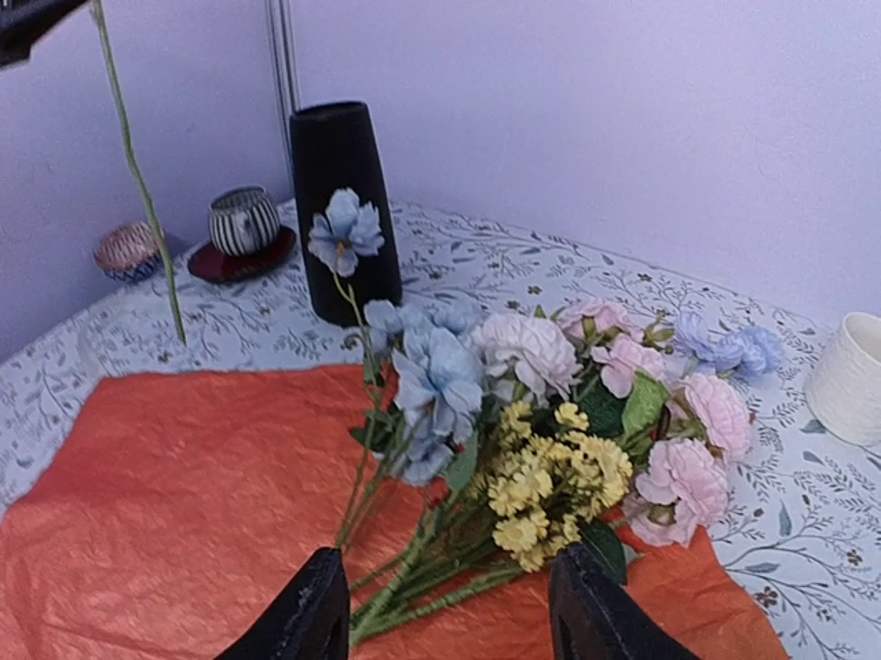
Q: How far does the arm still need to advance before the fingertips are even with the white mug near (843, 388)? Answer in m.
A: Around 0.183 m forward.
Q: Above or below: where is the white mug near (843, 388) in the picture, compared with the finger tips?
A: The white mug near (843, 388) appears above the finger tips in the picture.
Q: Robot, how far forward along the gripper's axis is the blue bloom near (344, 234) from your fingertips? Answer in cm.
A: Something like 31.1 cm.
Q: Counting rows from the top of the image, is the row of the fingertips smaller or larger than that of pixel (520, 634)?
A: The row number is smaller for the fingertips.
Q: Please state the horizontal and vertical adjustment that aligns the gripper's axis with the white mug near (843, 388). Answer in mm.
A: Move the gripper 344 mm right and 87 mm down.
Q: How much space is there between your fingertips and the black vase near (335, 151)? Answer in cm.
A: The gap is 35.7 cm.
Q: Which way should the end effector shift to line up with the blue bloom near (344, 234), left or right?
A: Left, I think.
